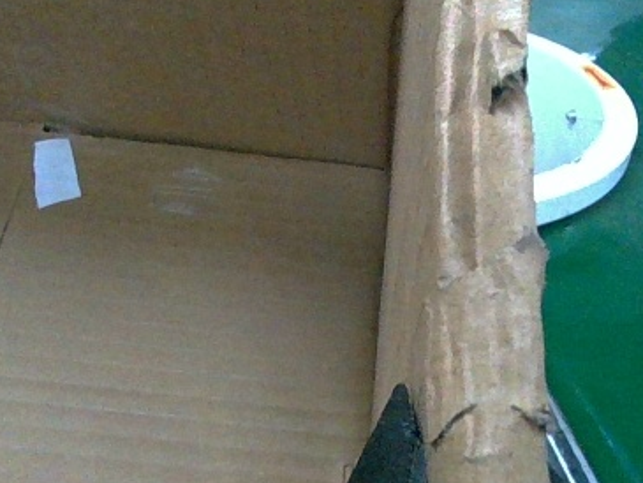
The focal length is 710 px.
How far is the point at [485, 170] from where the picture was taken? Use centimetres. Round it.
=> Its depth is about 8 cm.
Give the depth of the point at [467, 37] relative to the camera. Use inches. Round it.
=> Roughly 3 in from the viewpoint.
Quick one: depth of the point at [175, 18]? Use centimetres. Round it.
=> I'd say 24 cm.
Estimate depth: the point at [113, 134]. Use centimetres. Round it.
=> 31 cm or so.
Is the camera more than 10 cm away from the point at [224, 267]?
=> Yes.
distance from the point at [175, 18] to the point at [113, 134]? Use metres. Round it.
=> About 0.09 m apart.
